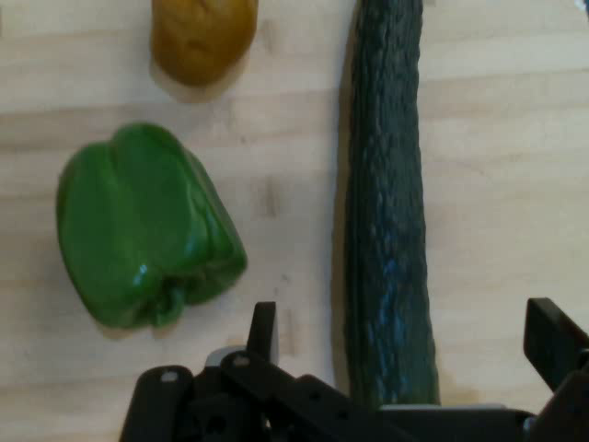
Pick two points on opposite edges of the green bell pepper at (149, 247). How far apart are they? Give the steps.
Actual span: about 7.9 cm
Edges: (96, 144), (181, 309)
Span in the image = sqrt((181 - 96)^2 + (309 - 144)^2) = 186 px
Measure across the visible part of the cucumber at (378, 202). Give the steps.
Actual span: about 3.5 cm
Edges: (346, 204), (422, 201)
Span in the image = sqrt((422 - 346)^2 + (204 - 201)^2) = 76 px
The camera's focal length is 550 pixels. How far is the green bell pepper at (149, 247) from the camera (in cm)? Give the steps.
Distance from the camera = focal length * actual span / span in the image = 550 * 7.9 / 186 = 23.4 cm
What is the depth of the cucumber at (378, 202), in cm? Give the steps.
Distance from the camera = focal length * actual span / span in the image = 550 * 3.5 / 76 = 25.3 cm
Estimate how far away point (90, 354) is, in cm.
26.2
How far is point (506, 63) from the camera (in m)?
0.320
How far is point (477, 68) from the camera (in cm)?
31.9
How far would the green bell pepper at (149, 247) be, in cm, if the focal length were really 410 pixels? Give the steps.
Distance from the camera = focal length * actual span / span in the image = 410 * 7.9 / 186 = 17.4 cm
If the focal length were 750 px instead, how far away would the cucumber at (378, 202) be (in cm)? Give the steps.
Distance from the camera = focal length * actual span / span in the image = 750 * 3.5 / 76 = 34.5 cm
